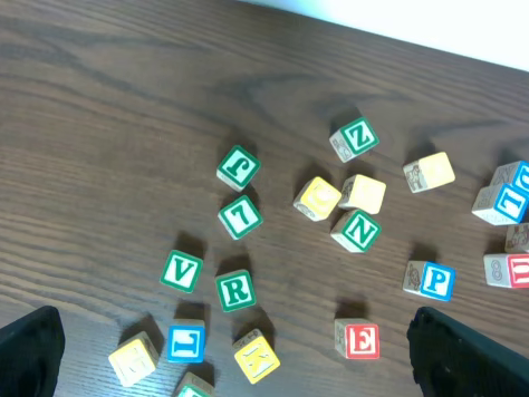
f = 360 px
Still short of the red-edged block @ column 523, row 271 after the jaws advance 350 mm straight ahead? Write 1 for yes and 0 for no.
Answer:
0
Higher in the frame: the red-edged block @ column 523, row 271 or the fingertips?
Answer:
the red-edged block @ column 523, row 271
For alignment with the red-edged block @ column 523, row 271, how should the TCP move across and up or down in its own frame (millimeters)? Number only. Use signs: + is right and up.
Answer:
(+277, -138)
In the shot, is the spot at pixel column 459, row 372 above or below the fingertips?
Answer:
below
